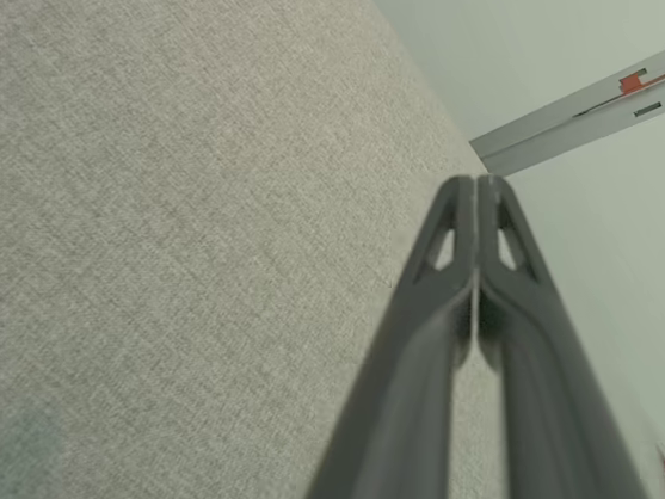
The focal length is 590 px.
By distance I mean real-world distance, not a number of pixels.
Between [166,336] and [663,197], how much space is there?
0.733 m

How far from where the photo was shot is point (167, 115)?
0.219 meters

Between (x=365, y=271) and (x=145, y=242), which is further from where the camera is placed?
(x=365, y=271)

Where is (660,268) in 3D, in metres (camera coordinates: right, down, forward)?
(0.480, 0.033, 0.798)

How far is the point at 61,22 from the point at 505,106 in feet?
2.041

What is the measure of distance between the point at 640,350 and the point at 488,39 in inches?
22.68

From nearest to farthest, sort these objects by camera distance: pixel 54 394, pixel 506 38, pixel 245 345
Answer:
pixel 54 394 < pixel 245 345 < pixel 506 38

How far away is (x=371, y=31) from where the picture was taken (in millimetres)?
378

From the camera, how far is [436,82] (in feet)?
2.416

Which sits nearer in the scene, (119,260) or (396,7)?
(119,260)

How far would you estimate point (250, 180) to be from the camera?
240mm

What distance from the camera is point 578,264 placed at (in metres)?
0.840

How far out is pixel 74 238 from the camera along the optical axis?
18.4cm

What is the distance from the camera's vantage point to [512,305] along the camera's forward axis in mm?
72

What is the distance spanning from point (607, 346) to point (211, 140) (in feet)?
2.871

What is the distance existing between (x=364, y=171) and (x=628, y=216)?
608 mm

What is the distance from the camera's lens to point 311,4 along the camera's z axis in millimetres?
321

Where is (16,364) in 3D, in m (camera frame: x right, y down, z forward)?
(-0.078, 0.028, 0.166)

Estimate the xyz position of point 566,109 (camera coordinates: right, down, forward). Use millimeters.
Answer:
(300, -179, 700)

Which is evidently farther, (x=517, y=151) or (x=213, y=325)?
(x=517, y=151)

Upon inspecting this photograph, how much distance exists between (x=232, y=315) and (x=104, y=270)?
0.150ft

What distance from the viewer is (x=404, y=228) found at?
0.313 meters

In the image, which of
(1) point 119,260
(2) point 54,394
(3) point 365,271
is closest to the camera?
(2) point 54,394
